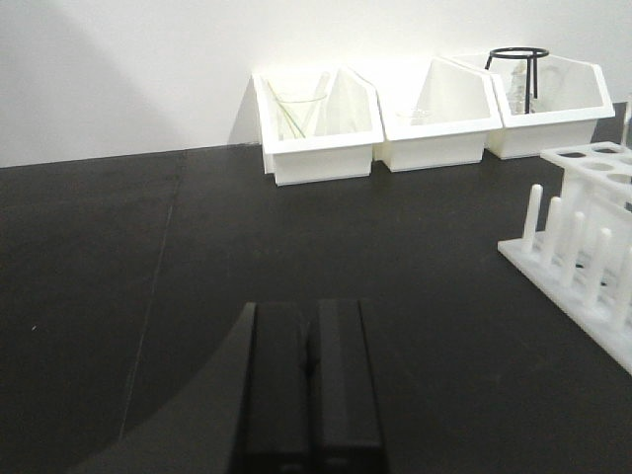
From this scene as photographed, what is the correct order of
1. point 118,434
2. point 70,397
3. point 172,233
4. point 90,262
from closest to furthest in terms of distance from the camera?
point 118,434 → point 70,397 → point 90,262 → point 172,233

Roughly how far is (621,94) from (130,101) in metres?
0.869

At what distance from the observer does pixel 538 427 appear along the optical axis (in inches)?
11.56

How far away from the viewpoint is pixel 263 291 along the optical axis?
437mm

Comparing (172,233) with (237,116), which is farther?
(237,116)

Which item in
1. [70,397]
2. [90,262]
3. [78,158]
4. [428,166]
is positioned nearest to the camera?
[70,397]

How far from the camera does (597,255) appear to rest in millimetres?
362

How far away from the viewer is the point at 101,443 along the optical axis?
0.301 meters

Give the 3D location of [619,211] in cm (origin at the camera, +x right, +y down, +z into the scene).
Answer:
(23.3, -0.3, 36.3)

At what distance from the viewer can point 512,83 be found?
28.35 inches

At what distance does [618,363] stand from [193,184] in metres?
0.524

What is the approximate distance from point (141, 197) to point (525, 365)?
19.62 inches

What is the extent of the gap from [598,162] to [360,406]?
0.406 m

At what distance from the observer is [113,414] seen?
1.056ft

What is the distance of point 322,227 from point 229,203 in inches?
5.45

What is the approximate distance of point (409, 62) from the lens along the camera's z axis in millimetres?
808

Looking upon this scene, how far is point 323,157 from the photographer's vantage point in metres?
0.634

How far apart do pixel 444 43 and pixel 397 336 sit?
601mm

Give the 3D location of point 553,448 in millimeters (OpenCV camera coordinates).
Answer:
(142, 133, 280)

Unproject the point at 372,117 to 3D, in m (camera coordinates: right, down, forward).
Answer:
(0.087, -0.128, 0.628)

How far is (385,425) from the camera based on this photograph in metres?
0.074

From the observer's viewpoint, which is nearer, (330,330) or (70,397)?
(330,330)

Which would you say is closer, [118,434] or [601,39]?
[118,434]
